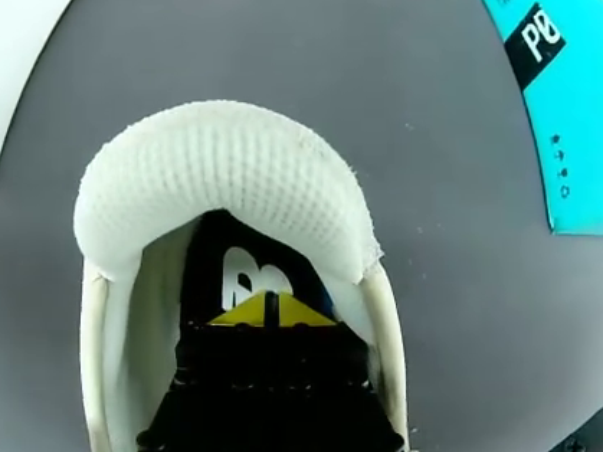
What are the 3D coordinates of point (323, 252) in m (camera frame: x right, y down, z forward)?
(0.005, 0.007, 0.076)

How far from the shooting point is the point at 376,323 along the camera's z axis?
0.08 meters

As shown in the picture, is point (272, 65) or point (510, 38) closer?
point (272, 65)

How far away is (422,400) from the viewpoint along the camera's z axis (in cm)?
15.1

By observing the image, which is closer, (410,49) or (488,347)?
(488,347)

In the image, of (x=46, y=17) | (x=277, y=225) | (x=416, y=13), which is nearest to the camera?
(x=277, y=225)

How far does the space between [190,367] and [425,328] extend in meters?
0.13

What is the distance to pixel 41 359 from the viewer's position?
0.12m

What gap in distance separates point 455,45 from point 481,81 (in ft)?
0.12

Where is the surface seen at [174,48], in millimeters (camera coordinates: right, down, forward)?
(-80, -112, 157)

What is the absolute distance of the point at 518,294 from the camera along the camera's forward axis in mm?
173

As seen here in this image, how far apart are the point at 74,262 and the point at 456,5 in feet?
1.23

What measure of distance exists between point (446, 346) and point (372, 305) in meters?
0.12

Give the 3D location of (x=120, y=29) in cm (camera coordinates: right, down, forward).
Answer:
(-12.6, -13.5, 15.3)

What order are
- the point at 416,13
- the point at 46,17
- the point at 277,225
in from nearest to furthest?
the point at 277,225 → the point at 46,17 → the point at 416,13

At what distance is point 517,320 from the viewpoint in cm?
17.0

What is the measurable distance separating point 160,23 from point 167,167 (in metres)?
0.17

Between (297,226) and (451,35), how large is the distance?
0.24 m

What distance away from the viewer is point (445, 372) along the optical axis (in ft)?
0.51

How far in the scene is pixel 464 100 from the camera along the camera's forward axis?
7.42 inches

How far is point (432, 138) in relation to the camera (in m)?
0.18

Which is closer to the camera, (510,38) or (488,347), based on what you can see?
(488,347)

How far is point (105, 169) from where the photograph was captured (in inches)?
2.24
